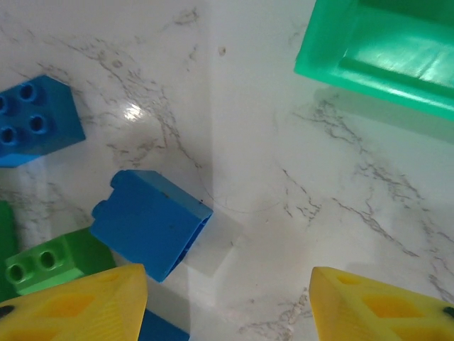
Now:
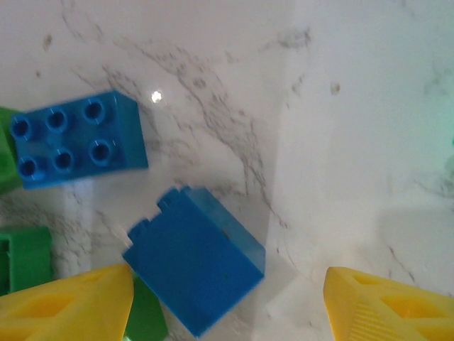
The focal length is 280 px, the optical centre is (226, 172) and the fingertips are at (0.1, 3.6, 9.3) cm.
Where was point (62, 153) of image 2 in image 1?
[5, 130]
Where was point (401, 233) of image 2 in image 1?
[290, 156]
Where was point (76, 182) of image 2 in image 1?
[28, 162]
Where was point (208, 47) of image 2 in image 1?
[120, 35]
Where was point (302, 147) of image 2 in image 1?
[203, 101]
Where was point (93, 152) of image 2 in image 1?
[30, 124]
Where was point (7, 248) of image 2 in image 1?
out of view
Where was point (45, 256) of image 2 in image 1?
[9, 228]
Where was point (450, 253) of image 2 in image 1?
[328, 165]
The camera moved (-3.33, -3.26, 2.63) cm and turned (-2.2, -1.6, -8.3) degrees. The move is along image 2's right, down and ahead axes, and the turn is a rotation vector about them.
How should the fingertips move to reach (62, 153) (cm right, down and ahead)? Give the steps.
Match in image 1: (5, 130)
Lens distortion: small
Corrected for the turn = (5, 130) rotated by (2.2, 1.6, 8.3) degrees = (25, 89)
Disparity in y = 89 - 153 = -64 px
Pixels from centre = 89 - 172 = -83 px
Depth = (focal length · move down - pixels from centre · move ahead) / disparity = (280 · (-3.26) - (-83) · 2.63) / (-64) = (-912.8 - (-218.29)) / (-64) = -694.51 / (-64) = 10.9 cm
Right of the camera = (x - centre x) · depth / focal length = (62 - 226) · 10.9 / 280 = -6.4 cm
Down from the camera = (y - centre y) · depth / focal length = (153 - 172) · 10.9 / 280 = -0.7 cm
Offset = (right, down, depth) - fingertips = (-6.4, -0.7, 10.9) - (0.1, 3.6, 9.3) = (-6.5, -4.3, 1.6) cm
Between the fingers? no
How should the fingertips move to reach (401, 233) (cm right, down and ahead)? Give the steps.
Match in image 1: (290, 156)
Lens distortion: small
Corrected for the turn = (290, 156) rotated by (2.2, 1.6, 8.3) degrees = (301, 155)
Disparity in x = 301 - 401 = -100 px
Pixels from centre = 301 - 226 = 75 px
Depth = (focal length · move right - pixels from centre · move ahead) / disparity = (280 · (-3.33) - 75 · 2.63) / (-100) = (-932.4 - 197.25) / (-100) = -1129.65 / (-100) = 11.3 cm
Right of the camera = (x - centre x) · depth / focal length = (401 - 226) · 11.3 / 280 = 7.1 cm
Down from the camera = (y - centre y) · depth / focal length = (233 - 172) · 11.3 / 280 = 2.5 cm
Offset = (right, down, depth) - fingertips = (7.1, 2.5, 11.3) - (0.1, 3.6, 9.3) = (7.0, -1.1, 2.0) cm
Between the fingers? no
